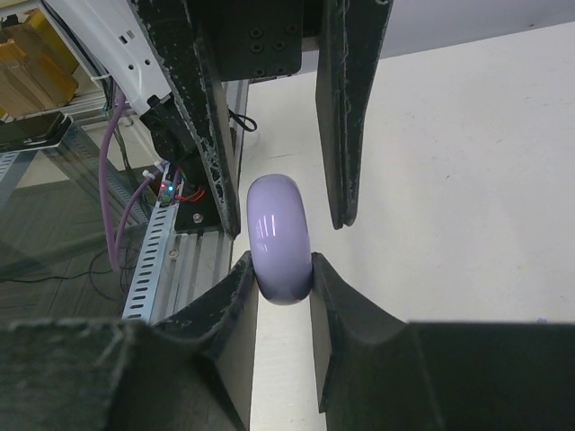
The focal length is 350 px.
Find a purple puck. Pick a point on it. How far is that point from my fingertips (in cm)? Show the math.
Where the fingertips would meet: pixel (285, 259), depth ≈ 14.9 cm
Purple puck: pixel (278, 233), depth ≈ 11.6 cm
Forward = object depth - fingertip depth = 11.6 - 14.9 = -3.3 cm
Right of the fingertips ≈ -0.2 cm
Down from the fingertips ≈ -1.2 cm
Straight-line distance = √(forward² + right² + down²) = √((-3.3)² + (-0.2)² + (-1.2)²) = 3.5 cm
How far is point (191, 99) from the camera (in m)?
0.113
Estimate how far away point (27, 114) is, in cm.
75.3
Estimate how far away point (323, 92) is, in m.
0.136
